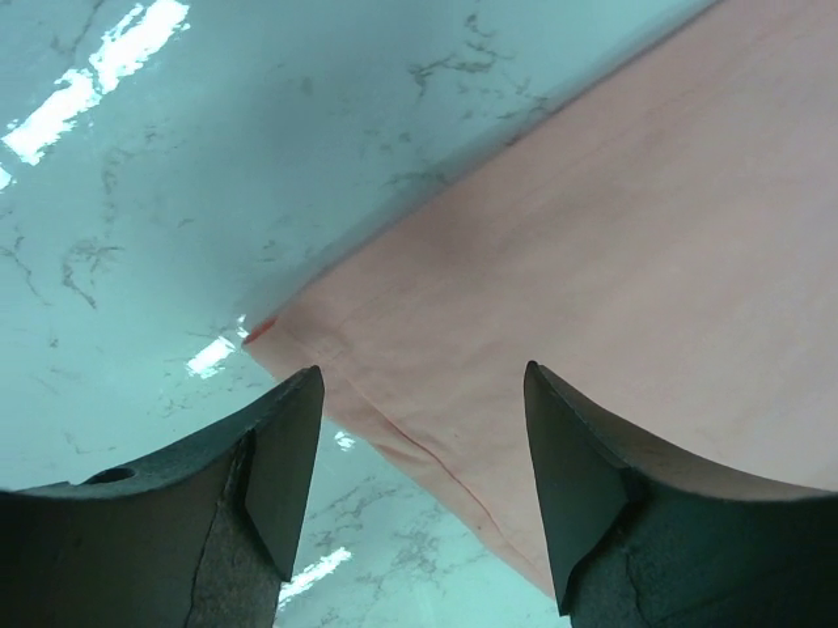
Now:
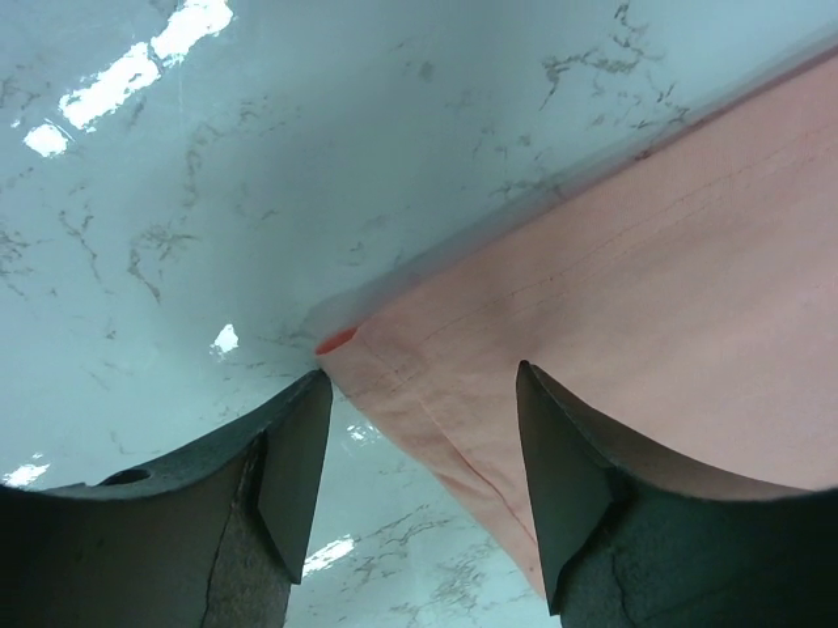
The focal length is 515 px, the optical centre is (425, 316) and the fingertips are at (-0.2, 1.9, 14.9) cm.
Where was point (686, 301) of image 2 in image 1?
[577, 266]
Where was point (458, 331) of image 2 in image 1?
[373, 310]
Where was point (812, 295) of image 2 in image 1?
[691, 250]
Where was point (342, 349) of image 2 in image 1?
[266, 337]
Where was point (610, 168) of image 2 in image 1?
[486, 154]
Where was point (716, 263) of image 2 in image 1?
[598, 230]
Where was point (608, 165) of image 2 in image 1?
[483, 152]
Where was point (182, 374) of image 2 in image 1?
[125, 374]
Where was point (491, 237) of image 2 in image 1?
[389, 224]
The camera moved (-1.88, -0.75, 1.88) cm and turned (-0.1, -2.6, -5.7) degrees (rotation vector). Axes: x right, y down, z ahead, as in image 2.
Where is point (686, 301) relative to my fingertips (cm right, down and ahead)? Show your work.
Match in image 1: (577, 266)
Lens distortion: small
Corrected for the turn = (577, 266) rotated by (0.1, 2.6, 5.7) degrees = (607, 281)
Shift in x = 607 - 686 = -79 px
Pixels from centre = 607 - 425 = 182 px
Depth = (focal length · move right - pixels from centre · move ahead) / shift = (515 · (-1.88) - 182 · 1.88) / (-79) = (-968.2 - 342.16) / (-79) = -1310.36 / (-79) = 16.6 cm
Right of the camera = (x - centre x) · depth / focal length = (686 - 425) · 16.6 / 515 = 8.4 cm
Down from the camera = (y - centre y) · depth / focal length = (301 - 316) · 16.6 / 515 = -0.5 cm
Offset = (right, down, depth) - fingertips = (8.4, -0.5, 16.6) - (-0.2, 1.9, 14.9) = (8.6, -2.4, 1.7) cm
If I closed now, would that point be between the fingertips? no
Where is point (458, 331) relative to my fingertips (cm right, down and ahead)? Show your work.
Match in image 1: (373, 310)
Lens distortion: small
Corrected for the turn = (373, 310) rotated by (0.1, 2.6, 5.7) degrees = (397, 305)
Shift in x = 397 - 458 = -61 px
Pixels from centre = 397 - 425 = -28 px
Depth = (focal length · move right - pixels from centre · move ahead) / shift = (515 · (-1.88) - (-28) · 1.88) / (-61) = (-968.2 - (-52.64)) / (-61) = -915.56 / (-61) = 15.0 cm
Right of the camera = (x - centre x) · depth / focal length = (458 - 425) · 15.0 / 515 = 1.0 cm
Down from the camera = (y - centre y) · depth / focal length = (331 - 316) · 15.0 / 515 = 0.4 cm
Offset = (right, down, depth) - fingertips = (1.0, 0.4, 15.0) - (-0.2, 1.9, 14.9) = (1.2, -1.5, 0.1) cm
If I closed now, would that point be between the fingertips? maybe
